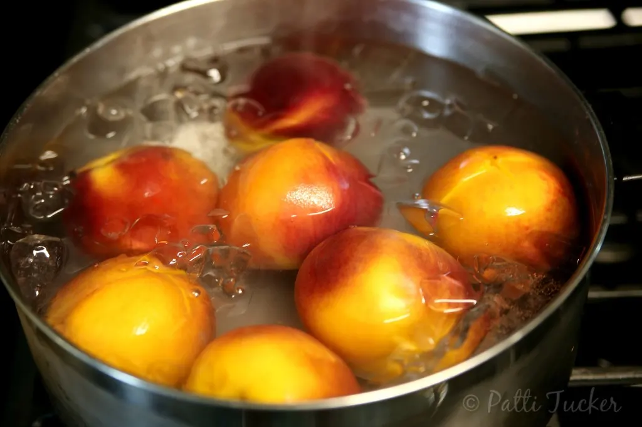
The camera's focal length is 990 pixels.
Judging by the image, how wide do you think the peach at x=384, y=300 is, in millimeters? Answer: about 73 mm
camera to the peach at x=384, y=300 distance pls
I need it in millimeters. Answer: about 364 mm
